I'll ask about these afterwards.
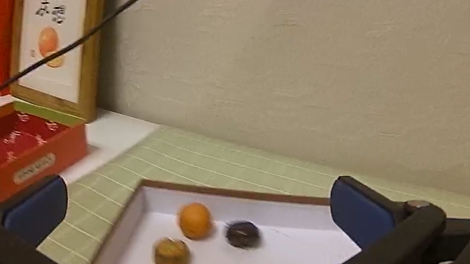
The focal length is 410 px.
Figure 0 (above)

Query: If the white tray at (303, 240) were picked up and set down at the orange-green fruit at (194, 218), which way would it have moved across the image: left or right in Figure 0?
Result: Left
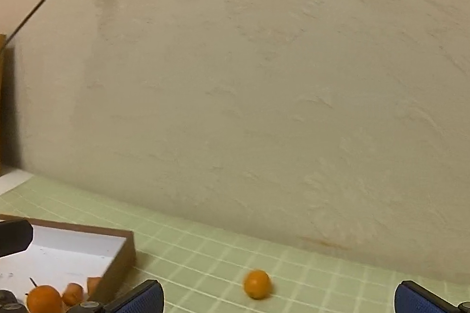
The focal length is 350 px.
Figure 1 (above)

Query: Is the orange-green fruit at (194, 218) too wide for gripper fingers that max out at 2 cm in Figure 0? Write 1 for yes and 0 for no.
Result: 1
